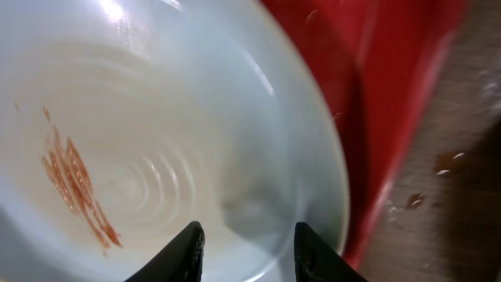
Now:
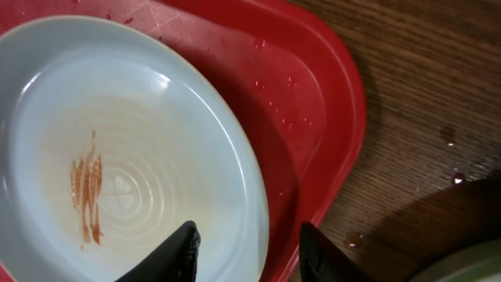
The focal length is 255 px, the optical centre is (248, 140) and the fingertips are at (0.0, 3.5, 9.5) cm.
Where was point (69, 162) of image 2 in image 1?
[39, 160]
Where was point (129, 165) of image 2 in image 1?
[114, 144]
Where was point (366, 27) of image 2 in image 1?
out of view
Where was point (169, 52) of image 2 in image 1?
out of view
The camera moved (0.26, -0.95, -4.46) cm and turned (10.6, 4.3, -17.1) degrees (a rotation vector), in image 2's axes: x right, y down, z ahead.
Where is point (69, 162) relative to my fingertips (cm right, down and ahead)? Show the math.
In image 1: (39, 160)
Lens distortion: small
Without the rotation = (39, 160) rotated by (-10.6, -4.3, 17.1) degrees = (-1, 140)
Disparity in x = -1 - 69 = -70 px
Pixels from centre = -1 - 248 = -249 px
Depth = (focal length * move right - pixels from centre * move ahead) / disparity = (255 * 0.26 - (-249) * (-4.46)) / (-70) = (66.3 - 1110.54) / (-70) = -1044.24 / (-70) = 14.9 cm
Right of the camera = (x - centre x) * depth / focal length = (69 - 248) * 14.9 / 255 = -10.5 cm
Down from the camera = (y - centre y) * depth / focal length = (162 - 140) * 14.9 / 255 = 1.3 cm
Offset = (right, down, depth) - fingertips = (-10.5, 1.3, 14.9) - (0.0, 3.5, 9.5) = (-10.5, -2.2, 5.4) cm
Would closing now pinch that exact spot? no
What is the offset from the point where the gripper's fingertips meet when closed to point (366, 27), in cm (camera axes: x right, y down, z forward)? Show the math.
In image 1: out of view, so can't triangulate
Depth ≈ 10.8 cm
Right of the camera = (x - centre x) * depth / focal length = (366 - 248) * 10.8 / 255 = 5.0 cm
Down from the camera = (y - centre y) * depth / focal length = (27 - 140) * 10.8 / 255 = -4.8 cm
Offset = (right, down, depth) - fingertips = (5.0, -4.8, 10.8) - (0.0, 3.5, 9.5) = (5.0, -8.3, 1.3) cm
Would closing now pinch that exact spot? no
